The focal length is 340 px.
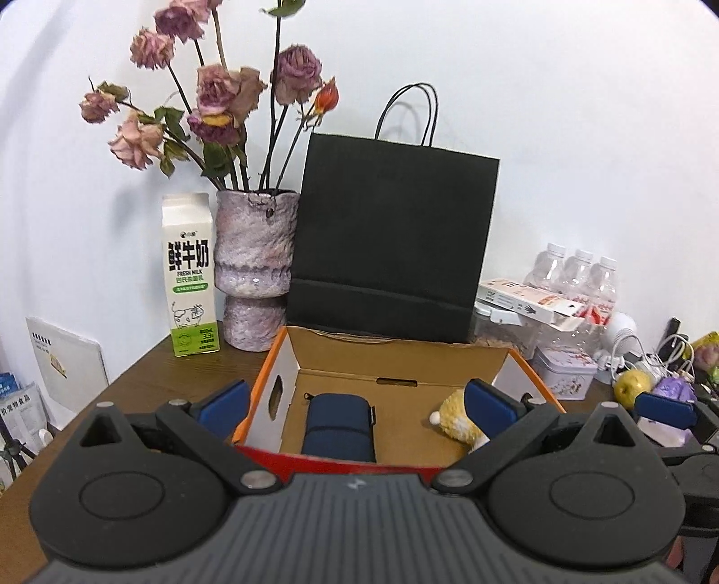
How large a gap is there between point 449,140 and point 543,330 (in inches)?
13.58

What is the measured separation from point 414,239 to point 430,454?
0.859 ft

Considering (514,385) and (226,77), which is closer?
(226,77)

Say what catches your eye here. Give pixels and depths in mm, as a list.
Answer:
- open cardboard box [396,359]: 451 mm
- table [148,382]: 374 mm
- milk carton [191,279]: 421 mm
- vase [254,269]: 438 mm
- paper bag [391,237]: 425 mm
- zip case [339,424]: 322 mm

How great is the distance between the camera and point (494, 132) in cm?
45.9

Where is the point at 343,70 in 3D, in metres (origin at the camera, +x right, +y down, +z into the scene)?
(-0.023, -0.369, 0.448)

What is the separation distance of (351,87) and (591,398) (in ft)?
2.129

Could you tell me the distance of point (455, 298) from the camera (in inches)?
17.07

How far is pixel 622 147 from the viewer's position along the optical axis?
0.424m

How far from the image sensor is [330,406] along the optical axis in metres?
0.350

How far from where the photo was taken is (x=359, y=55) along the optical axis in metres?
0.437

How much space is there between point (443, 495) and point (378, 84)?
0.549 meters

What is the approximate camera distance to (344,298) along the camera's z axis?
453 mm

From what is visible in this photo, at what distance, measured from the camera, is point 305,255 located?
442mm

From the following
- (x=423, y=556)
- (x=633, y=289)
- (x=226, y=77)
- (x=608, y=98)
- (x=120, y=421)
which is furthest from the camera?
(x=633, y=289)

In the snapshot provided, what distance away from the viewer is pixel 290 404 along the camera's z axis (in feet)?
1.264

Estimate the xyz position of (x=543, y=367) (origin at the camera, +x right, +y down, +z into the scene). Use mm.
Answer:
(287, 105, 451)

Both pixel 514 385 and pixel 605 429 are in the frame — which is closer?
pixel 605 429
